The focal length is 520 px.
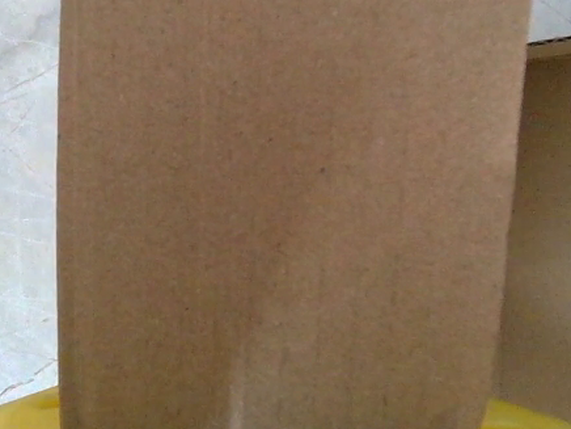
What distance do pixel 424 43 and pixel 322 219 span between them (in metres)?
0.02

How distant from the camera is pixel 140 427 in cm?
6.1

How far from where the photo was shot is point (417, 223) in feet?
0.19

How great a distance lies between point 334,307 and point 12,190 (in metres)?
0.18

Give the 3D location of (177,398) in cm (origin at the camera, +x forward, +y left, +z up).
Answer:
(6.0, 1.3, -2.2)

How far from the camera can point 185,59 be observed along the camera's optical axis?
2.19 inches

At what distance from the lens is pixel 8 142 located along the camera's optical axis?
19.4 centimetres

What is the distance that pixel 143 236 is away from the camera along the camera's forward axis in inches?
2.27

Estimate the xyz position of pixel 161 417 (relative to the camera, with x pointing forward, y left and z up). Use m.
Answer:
(0.061, 0.015, -0.024)

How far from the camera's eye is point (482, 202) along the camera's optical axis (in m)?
0.06

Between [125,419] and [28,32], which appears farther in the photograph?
[28,32]

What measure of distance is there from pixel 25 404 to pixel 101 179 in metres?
0.04

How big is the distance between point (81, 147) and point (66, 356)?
0.98 inches

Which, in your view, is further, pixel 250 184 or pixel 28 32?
pixel 28 32

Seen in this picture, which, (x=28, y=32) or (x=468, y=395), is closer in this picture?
(x=468, y=395)

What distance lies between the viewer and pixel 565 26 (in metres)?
0.21

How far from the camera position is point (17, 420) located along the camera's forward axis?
70mm

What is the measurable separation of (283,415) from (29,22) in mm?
190

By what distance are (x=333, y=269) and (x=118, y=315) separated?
0.083 ft

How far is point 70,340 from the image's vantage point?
0.194 feet

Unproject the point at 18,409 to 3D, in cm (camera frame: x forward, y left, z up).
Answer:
(7.2, 3.9, -2.9)
